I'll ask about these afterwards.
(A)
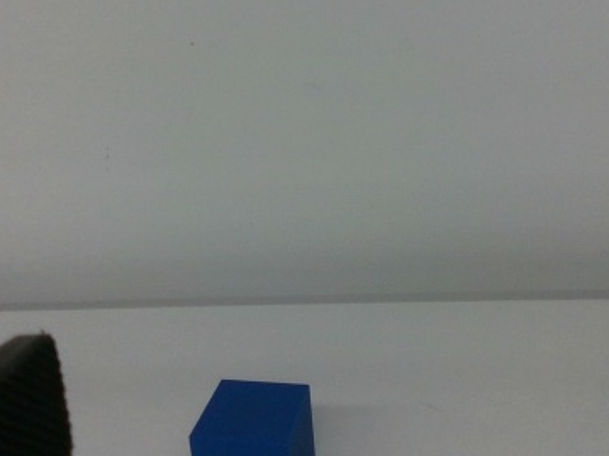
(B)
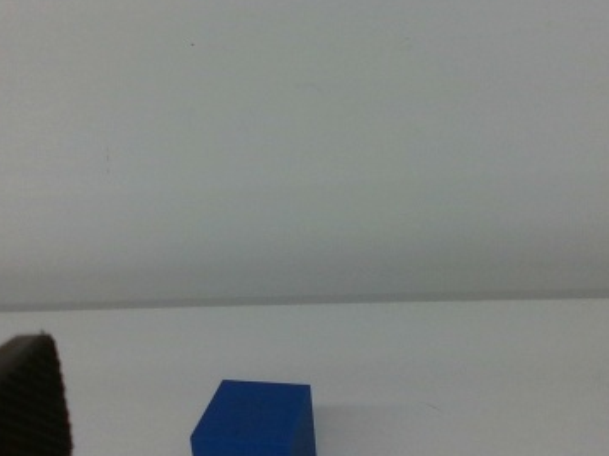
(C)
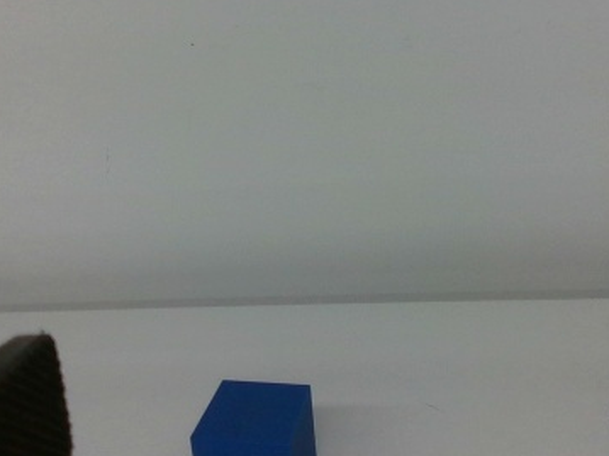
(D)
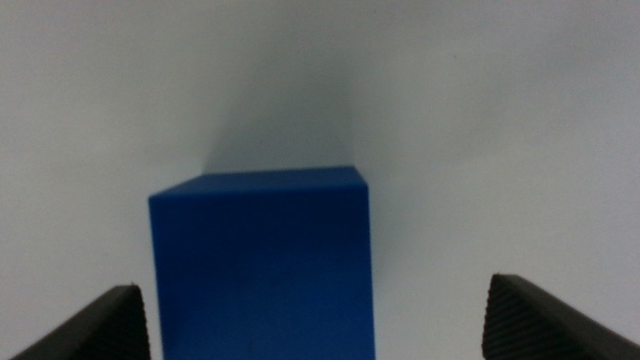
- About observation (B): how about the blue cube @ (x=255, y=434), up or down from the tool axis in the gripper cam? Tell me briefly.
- Nudge it down.
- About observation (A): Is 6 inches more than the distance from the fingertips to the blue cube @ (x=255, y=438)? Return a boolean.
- False
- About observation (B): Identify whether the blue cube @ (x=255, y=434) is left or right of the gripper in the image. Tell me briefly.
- My answer: left.
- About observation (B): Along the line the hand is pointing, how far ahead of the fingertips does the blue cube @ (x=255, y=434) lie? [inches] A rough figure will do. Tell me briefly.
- Looks like 8 inches.
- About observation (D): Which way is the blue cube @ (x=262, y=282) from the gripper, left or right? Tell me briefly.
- The answer is left.
